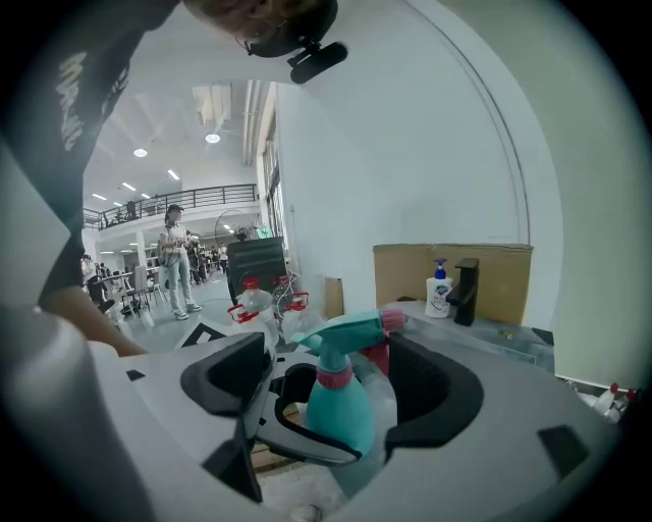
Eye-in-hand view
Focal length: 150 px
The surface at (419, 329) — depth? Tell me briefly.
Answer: It's 39.8 cm away.
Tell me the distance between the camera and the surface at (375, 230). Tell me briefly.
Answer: Depth: 74.3 cm.
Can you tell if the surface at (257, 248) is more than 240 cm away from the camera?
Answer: No
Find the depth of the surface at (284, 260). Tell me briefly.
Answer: Maybe 137.0 cm.
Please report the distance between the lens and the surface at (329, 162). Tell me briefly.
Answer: Looks like 99.4 cm.
